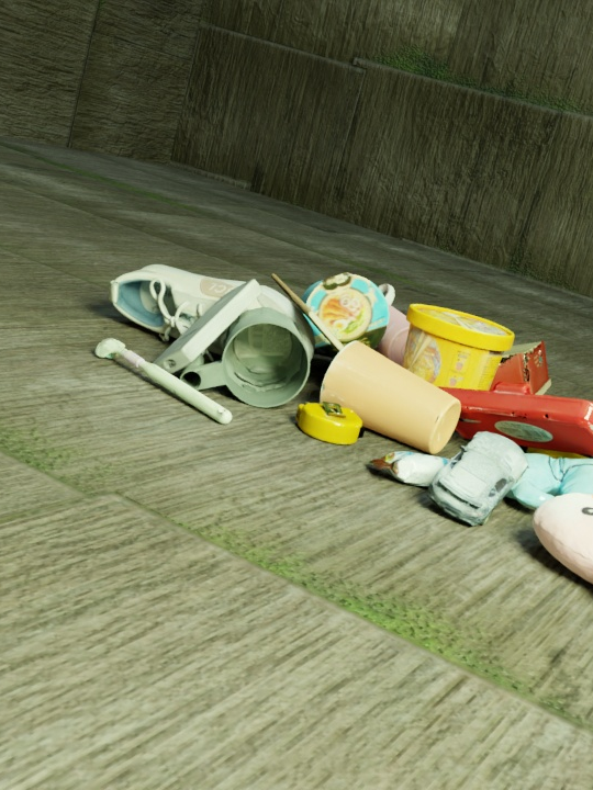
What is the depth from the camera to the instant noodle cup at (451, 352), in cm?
110.0
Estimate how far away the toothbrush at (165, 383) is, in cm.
93.1
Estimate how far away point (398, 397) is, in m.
0.946
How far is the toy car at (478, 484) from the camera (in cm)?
83.8
